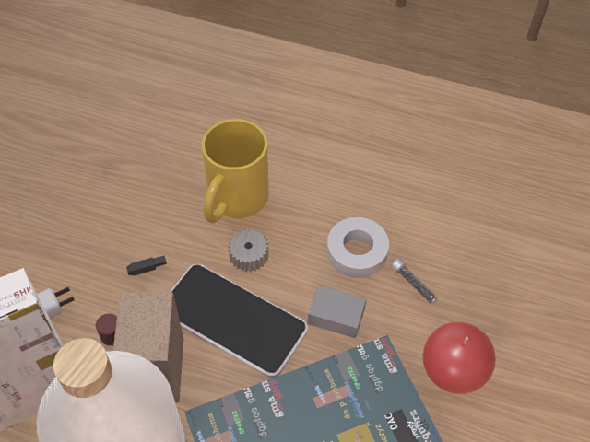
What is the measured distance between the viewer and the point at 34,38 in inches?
41.24

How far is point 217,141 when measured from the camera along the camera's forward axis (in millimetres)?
870

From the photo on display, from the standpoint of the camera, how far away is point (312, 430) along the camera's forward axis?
2.430 feet

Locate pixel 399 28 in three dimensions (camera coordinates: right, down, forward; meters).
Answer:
(0.294, -0.542, 2.269)

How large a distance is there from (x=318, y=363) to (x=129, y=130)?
37.6cm

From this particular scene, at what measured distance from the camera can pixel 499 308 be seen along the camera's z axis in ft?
2.726

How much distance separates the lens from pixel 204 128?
3.162 feet

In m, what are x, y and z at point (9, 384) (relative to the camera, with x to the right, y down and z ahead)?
(-0.246, 0.141, 0.697)

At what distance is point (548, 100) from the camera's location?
2.118 meters

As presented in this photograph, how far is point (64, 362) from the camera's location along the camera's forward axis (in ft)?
1.498

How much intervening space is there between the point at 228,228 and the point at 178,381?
0.625 feet

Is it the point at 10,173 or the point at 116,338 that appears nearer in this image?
the point at 116,338

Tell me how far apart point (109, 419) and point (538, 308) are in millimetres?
506

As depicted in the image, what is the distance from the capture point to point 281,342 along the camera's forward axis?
2.617 ft

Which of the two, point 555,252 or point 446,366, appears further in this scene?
point 555,252

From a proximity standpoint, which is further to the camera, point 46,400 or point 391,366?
point 391,366

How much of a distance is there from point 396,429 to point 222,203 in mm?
301
